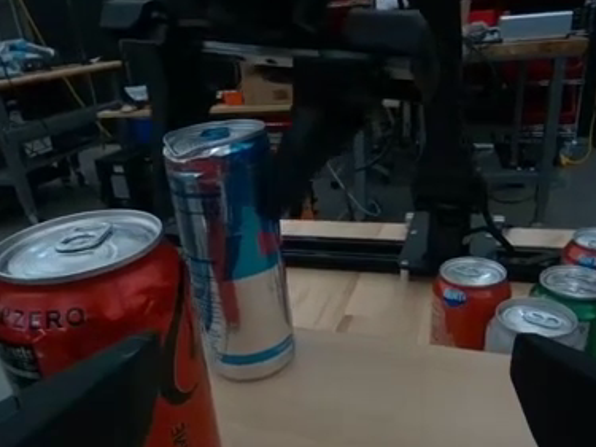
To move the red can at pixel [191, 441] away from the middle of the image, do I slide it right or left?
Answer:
left
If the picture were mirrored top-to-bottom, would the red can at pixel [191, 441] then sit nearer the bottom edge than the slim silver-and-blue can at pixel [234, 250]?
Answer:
no
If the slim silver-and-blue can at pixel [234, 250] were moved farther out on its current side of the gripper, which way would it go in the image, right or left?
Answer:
left
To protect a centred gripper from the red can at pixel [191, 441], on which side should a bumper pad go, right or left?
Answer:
left
